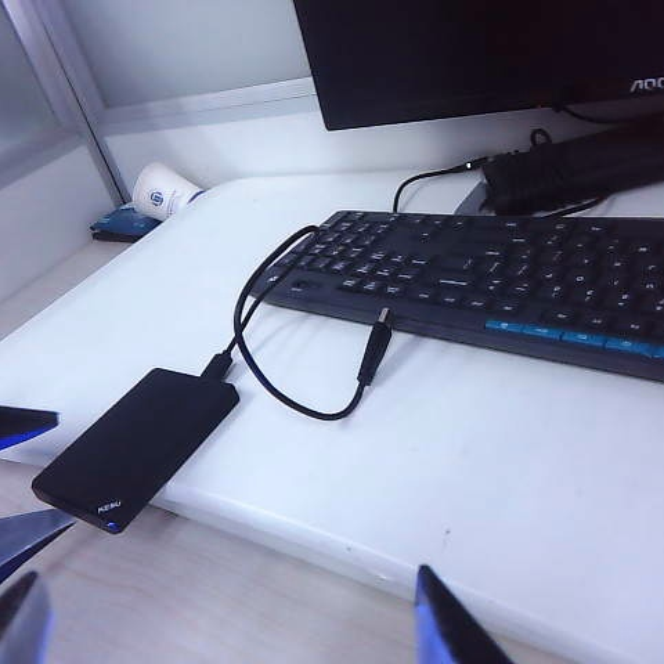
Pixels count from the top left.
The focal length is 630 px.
**Question:** Which side of the portable hard drive seen at (107, 476) needs a block so the white platform seen at (560, 491) can't slide sideways into it, right or left, from the camera's view?
**Answer:** right

**Question:** Loading items starting from the right side of the image, is the white platform seen at (560, 491) loaded after or before the portable hard drive seen at (107, 476)?
**Answer:** before

**Question:** If the camera swivels sideways, in which direction, left or right, is the black keyboard seen at (623, 296) lost before it is ever centred?
**Answer:** left

